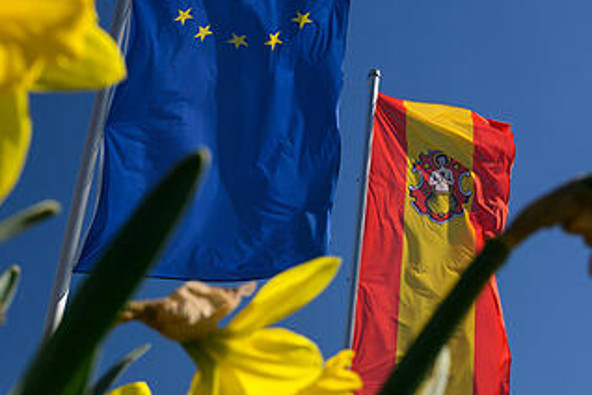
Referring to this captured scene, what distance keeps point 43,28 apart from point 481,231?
632cm

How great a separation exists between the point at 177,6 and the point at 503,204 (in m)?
3.49

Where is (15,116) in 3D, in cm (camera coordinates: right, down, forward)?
(-15, -4, 48)

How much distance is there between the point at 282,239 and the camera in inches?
181

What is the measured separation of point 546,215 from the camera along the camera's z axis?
18.5 inches

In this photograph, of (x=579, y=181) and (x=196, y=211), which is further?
(x=196, y=211)

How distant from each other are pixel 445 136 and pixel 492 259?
6.53 meters

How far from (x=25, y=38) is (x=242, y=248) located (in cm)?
405

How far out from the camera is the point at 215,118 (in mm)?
4525

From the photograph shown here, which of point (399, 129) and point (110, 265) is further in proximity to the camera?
point (399, 129)

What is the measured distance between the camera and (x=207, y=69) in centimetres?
447

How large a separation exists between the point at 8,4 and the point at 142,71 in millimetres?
3845

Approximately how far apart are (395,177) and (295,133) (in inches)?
82.9

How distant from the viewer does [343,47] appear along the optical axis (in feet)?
16.5

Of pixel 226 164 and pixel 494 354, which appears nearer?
pixel 226 164

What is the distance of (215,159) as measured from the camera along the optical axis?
446 cm

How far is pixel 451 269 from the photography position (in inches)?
253

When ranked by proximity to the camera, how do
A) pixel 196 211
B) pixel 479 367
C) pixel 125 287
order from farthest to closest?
1. pixel 479 367
2. pixel 196 211
3. pixel 125 287

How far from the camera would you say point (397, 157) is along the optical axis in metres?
6.79

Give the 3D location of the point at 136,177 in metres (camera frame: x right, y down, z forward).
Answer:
(-0.71, -0.08, 4.01)

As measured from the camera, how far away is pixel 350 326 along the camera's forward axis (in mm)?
5913

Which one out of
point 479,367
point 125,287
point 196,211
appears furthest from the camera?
point 479,367

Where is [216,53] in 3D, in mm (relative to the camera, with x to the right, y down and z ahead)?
(-396, -711, 4538)
